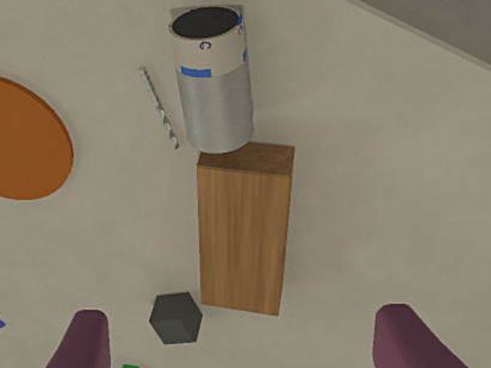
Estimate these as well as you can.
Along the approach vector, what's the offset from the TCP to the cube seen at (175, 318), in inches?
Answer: 10.5 inches
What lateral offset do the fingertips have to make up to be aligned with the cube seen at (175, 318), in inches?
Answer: Left 0.4 inches
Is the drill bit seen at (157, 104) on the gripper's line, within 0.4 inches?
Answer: No
